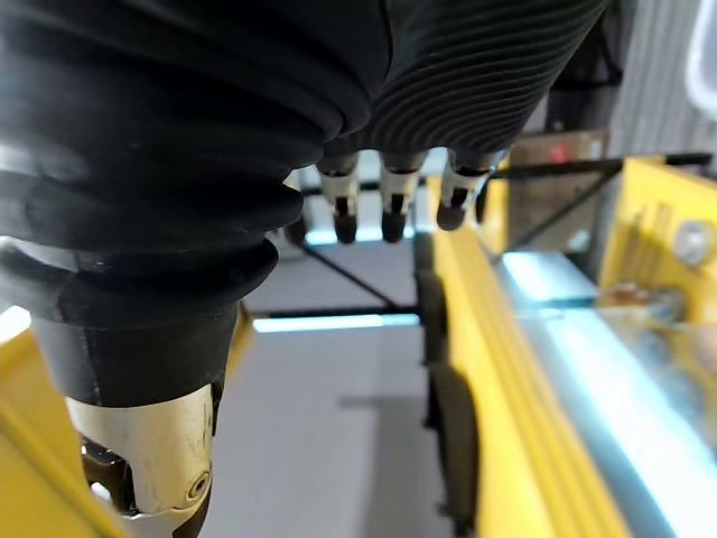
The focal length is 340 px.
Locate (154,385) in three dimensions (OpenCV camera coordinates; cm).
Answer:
(-4.2, 2.2, 7.2)

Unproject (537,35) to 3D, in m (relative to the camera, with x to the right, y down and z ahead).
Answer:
(0.038, -0.050, 0.069)

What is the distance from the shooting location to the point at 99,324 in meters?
0.058

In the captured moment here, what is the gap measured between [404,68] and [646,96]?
1416 millimetres

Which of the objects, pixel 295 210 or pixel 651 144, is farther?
pixel 651 144

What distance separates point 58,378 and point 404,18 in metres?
0.097

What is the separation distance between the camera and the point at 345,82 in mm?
64

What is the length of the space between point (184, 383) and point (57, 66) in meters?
0.061

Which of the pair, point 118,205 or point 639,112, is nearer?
point 118,205

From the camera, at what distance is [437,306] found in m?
0.698

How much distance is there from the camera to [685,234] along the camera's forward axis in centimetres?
65.5

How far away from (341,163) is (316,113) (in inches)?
2.57

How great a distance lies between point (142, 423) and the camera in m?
0.075

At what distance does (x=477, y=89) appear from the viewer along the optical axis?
0.083 meters

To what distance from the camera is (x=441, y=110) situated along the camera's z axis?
3.54 inches

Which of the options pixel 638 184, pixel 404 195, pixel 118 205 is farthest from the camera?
pixel 638 184

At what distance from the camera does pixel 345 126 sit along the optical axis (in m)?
0.080

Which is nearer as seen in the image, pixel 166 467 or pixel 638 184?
pixel 166 467

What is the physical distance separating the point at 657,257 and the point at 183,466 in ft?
3.230

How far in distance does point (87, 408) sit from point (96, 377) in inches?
0.40

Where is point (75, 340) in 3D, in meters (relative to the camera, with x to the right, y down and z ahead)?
(-0.052, 0.011, 0.064)

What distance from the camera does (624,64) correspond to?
1128 millimetres

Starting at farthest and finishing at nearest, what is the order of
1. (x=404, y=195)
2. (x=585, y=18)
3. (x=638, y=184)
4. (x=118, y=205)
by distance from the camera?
(x=638, y=184)
(x=404, y=195)
(x=585, y=18)
(x=118, y=205)
